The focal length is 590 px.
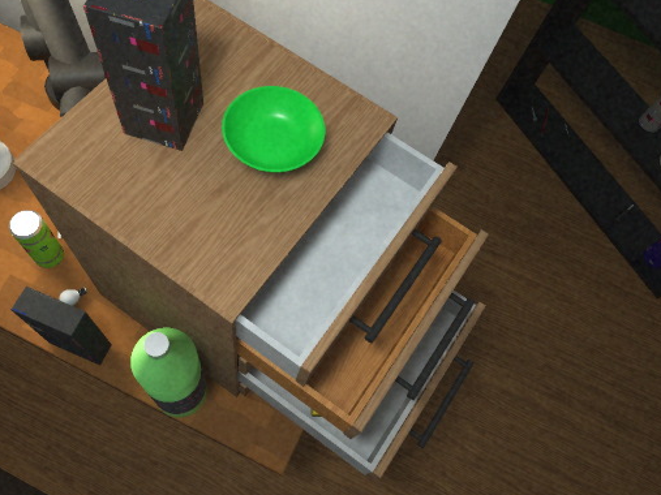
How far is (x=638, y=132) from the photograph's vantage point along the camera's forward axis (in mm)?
1857

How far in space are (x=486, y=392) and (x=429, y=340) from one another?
891mm

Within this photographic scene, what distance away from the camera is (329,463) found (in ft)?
5.381

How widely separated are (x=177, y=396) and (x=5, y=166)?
599mm

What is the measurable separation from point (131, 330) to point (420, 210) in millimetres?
591

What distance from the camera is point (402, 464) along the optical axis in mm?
1666

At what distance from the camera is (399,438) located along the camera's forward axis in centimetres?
84.6

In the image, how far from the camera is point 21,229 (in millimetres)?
935

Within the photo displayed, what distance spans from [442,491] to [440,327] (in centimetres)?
85.3

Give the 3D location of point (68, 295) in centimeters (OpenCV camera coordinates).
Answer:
(-45.4, 8.3, 100.5)

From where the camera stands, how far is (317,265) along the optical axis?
73.9 centimetres

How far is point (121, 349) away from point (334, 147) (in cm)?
55.7

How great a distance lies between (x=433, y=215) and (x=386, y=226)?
88mm

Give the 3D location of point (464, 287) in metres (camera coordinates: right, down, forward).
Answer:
(0.428, 0.127, 1.916)

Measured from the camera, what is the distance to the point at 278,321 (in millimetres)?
702

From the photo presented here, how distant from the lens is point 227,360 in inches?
30.89

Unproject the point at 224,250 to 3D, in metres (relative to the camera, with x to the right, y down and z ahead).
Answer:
(-0.115, 0.004, 0.640)

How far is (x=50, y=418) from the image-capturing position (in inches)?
62.43
